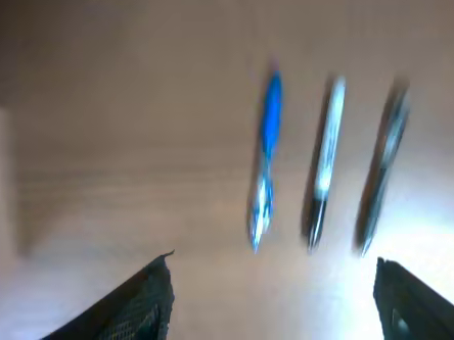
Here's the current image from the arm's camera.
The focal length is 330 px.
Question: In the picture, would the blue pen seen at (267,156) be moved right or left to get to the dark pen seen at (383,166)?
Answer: right

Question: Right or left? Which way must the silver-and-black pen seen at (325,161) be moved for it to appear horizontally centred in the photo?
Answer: left

